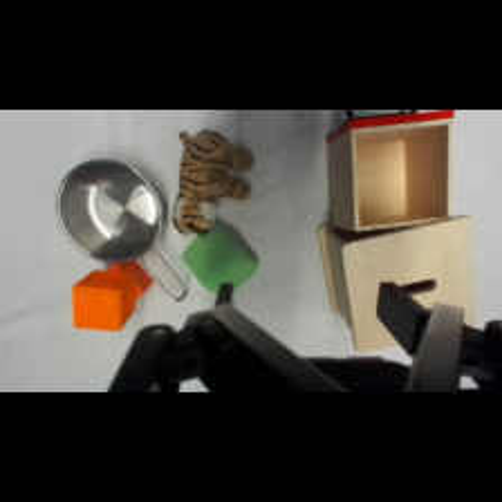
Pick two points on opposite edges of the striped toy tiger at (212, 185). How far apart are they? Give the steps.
True size ~ 12.2 cm
Opposite edges: (209, 230), (217, 132)
Size in pixels = sqrt((217 - 209)**2 + (230 - 132)**2) = 98 px
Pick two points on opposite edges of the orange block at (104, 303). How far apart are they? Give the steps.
True size ~ 7.5 cm
Opposite edges: (104, 272), (104, 330)
Size in pixels = 330 - 272 = 58 px
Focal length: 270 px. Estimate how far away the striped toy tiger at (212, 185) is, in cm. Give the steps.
Depth = focal length * true size / size in pixels = 270 * 12.2 / 98 = 33.6 cm
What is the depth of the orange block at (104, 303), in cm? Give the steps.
Depth = focal length * true size / size in pixels = 270 * 7.5 / 58 = 34.9 cm
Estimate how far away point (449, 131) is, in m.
0.302
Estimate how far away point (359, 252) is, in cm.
31.9
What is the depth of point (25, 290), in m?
0.427
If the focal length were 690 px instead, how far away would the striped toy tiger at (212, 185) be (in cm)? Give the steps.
Depth = focal length * true size / size in pixels = 690 * 12.2 / 98 = 85.9 cm
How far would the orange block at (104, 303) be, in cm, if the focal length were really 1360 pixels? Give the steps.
Depth = focal length * true size / size in pixels = 1360 * 7.5 / 58 = 175.9 cm
